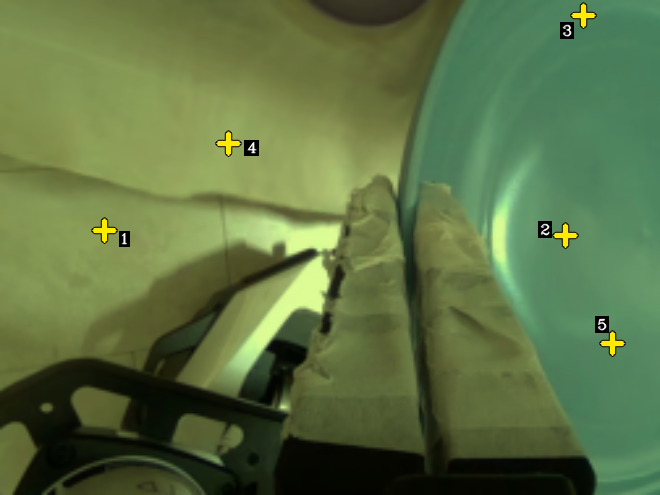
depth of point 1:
1006 mm
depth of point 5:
184 mm
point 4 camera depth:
704 mm
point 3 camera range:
169 mm
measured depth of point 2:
179 mm
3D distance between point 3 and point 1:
964 mm
